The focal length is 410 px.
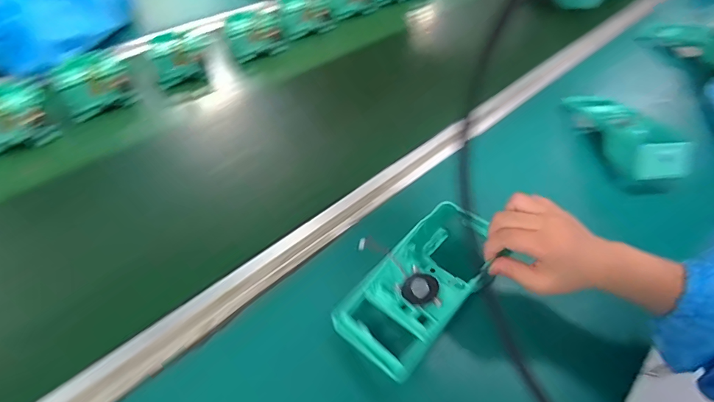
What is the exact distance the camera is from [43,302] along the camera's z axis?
49.7 centimetres

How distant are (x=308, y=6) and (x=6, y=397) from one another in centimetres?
65.8

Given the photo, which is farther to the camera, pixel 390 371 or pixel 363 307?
pixel 363 307

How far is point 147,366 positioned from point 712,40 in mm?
1048

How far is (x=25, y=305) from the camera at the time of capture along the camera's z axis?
0.484 meters

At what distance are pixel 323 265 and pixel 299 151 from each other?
0.330m

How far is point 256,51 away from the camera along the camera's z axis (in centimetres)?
66.6

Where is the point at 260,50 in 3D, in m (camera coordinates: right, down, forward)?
(-0.152, -0.240, 0.670)

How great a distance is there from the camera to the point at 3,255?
501mm

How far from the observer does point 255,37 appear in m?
0.663

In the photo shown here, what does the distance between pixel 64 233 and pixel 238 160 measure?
25.0 centimetres

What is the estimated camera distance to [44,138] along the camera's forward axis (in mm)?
518

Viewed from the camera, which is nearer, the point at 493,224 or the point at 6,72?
the point at 493,224

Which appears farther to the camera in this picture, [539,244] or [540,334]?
[540,334]

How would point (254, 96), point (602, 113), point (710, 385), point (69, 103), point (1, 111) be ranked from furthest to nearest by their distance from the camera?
1. point (254, 96)
2. point (602, 113)
3. point (69, 103)
4. point (1, 111)
5. point (710, 385)

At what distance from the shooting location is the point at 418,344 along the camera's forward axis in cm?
34.5

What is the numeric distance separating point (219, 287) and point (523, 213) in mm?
292

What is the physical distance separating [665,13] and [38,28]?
1227 millimetres

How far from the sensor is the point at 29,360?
45.8cm

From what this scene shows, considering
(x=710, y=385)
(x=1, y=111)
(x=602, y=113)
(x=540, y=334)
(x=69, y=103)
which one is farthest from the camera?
(x=602, y=113)

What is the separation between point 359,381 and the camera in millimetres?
408

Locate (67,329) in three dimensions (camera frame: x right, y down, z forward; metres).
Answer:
(-0.339, 0.151, 0.500)

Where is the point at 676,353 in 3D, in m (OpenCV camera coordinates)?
(0.268, 0.127, 0.336)
